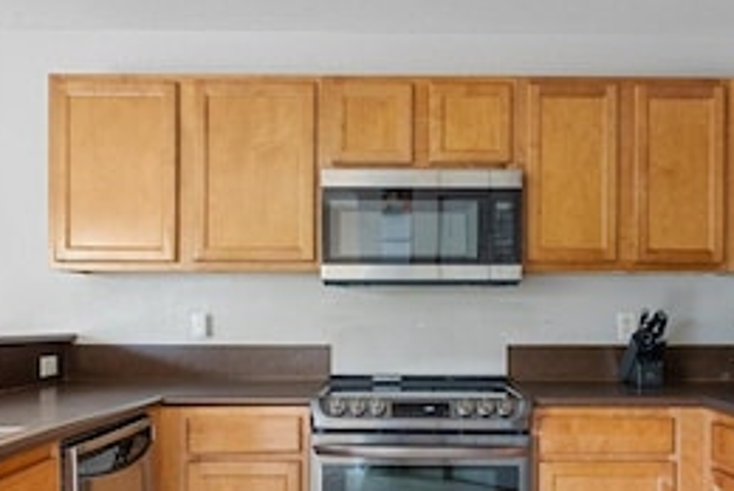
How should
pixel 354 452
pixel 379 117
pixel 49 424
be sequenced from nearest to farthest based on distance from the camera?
pixel 49 424
pixel 354 452
pixel 379 117

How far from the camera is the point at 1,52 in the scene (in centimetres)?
340

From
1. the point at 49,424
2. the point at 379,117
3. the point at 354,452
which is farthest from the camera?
the point at 379,117

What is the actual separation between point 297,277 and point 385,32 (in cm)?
109

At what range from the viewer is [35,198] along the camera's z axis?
3.34m

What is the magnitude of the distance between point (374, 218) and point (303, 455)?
0.89 metres

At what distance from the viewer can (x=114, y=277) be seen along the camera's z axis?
10.6 feet

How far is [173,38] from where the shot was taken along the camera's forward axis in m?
3.33

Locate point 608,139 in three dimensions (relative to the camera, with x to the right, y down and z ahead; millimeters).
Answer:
(920, -387, 2862)

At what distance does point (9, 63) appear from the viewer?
3392 mm

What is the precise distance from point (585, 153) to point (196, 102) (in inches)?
57.9

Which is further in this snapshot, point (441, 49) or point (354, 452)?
point (441, 49)

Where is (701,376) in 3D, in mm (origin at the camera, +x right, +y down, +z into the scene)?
(1424, 563, 3088)

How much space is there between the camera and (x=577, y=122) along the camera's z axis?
288 cm

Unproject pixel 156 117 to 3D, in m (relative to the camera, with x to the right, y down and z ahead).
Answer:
(-0.77, -0.46, 2.93)

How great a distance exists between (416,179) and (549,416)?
968 millimetres

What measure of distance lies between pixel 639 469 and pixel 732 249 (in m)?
0.95

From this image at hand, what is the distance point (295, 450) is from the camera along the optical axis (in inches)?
100

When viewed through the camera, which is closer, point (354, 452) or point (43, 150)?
point (354, 452)

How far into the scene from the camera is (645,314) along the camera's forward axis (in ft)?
10.1

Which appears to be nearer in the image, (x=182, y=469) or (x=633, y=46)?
(x=182, y=469)

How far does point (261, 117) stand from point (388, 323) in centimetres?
96

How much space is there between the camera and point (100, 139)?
2.93 m
